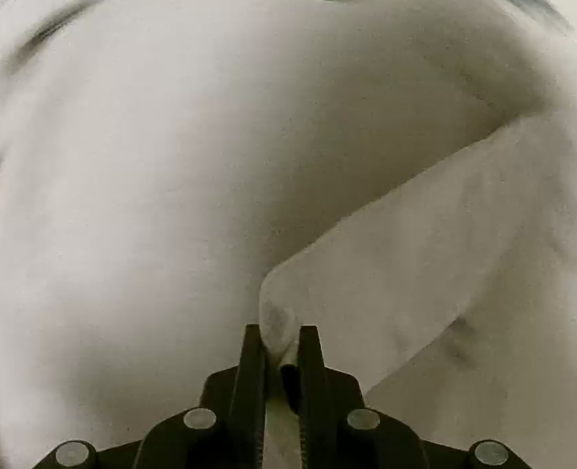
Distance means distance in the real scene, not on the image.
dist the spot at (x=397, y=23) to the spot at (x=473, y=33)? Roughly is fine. Around 7 cm.
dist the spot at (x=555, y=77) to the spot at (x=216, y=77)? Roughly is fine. Around 28 cm.
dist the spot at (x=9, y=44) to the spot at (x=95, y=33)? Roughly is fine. Around 8 cm.
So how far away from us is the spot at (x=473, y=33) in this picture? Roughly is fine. Looks like 28 cm.
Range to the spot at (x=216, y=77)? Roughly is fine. It's about 26 cm away.
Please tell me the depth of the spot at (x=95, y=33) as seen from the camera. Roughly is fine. It's 26 cm away.
